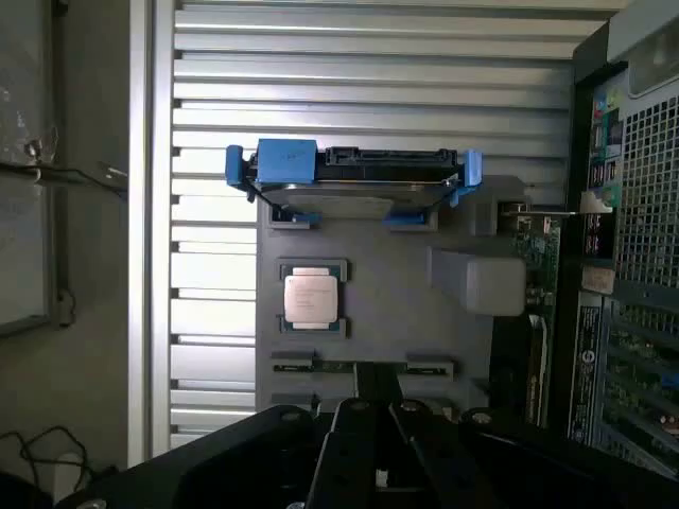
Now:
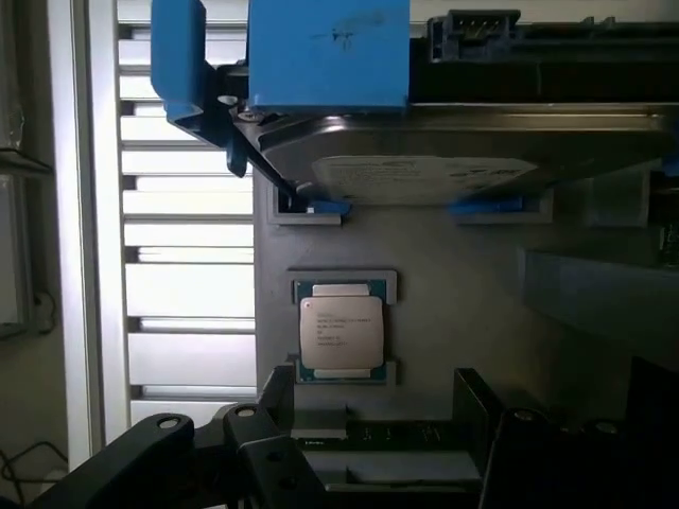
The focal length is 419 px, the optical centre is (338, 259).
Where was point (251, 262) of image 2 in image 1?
[254, 253]
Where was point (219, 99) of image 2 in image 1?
[246, 176]
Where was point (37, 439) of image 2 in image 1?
[52, 423]
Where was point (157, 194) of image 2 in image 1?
[193, 207]
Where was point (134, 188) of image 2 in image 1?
[178, 202]
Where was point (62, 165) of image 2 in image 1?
[132, 187]
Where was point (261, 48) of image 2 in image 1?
[262, 160]
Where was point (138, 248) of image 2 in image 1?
[179, 243]
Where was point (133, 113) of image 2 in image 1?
[180, 154]
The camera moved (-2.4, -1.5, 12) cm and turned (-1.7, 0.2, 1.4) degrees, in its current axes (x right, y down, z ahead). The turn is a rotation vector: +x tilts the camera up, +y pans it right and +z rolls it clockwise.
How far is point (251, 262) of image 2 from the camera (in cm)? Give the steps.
In image 1: (254, 253)
Lens distortion: small
With the camera's turn undone = (254, 253) rotated by (1.7, -0.2, -1.4) degrees = (252, 243)
Shift in y = 243 - 262 = -19 px
Pixels from centre = 243 - 259 = -16 px
Depth = (focal length * move down - pixels from centre * move ahead) / shift = (419 * (-1.5) - (-16) * 12) / (-19) = (-628.5 - (-192)) / (-19) = -436.5 / (-19) = 23.0 cm
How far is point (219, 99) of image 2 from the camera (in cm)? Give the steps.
In image 1: (246, 176)
Lens distortion: small
With the camera's turn undone = (246, 176) rotated by (1.7, -0.2, -1.4) degrees = (242, 165)
Shift in y = 165 - 99 = 66 px
Pixels from centre = 165 - 259 = -94 px
Depth = (focal length * move down - pixels from centre * move ahead) / shift = (419 * (-1.5) - (-94) * 12) / 66 = (-628.5 - (-1128)) / 66 = 499.5 / 66 = 7.6 cm
